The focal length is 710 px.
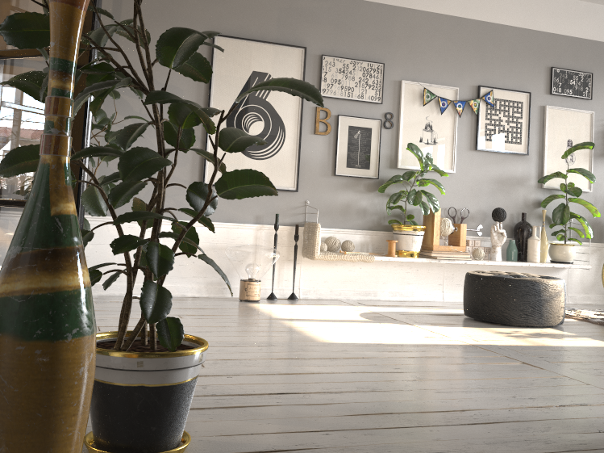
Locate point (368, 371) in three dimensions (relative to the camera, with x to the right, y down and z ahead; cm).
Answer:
(30, 65, 325)

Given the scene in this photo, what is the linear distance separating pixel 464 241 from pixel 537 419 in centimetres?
375

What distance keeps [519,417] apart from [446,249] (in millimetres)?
3660

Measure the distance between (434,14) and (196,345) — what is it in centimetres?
505

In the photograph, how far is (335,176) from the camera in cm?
613

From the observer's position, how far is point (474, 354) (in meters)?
3.83

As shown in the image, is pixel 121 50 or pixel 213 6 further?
pixel 213 6

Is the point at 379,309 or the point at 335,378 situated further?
the point at 379,309

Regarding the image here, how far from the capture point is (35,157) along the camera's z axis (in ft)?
7.10

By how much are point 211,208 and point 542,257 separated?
507 centimetres

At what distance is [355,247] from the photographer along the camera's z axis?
6207 millimetres

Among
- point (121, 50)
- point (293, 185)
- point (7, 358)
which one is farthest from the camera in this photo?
point (293, 185)

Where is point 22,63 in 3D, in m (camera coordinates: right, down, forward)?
(-1.04, -0.60, 2.61)

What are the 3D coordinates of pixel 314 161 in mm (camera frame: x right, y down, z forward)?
(103, -557, 6060)

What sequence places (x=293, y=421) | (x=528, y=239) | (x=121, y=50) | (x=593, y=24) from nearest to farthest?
(x=121, y=50) < (x=293, y=421) < (x=528, y=239) < (x=593, y=24)

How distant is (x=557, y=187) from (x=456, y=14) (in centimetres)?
194

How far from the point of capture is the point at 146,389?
191cm

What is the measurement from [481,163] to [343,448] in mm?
4878

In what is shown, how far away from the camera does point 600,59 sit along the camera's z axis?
704 centimetres

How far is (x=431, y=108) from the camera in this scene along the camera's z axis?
252 inches

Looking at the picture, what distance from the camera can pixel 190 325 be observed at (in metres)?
4.27

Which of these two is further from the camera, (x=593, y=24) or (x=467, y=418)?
(x=593, y=24)

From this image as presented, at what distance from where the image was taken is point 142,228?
2.09 meters
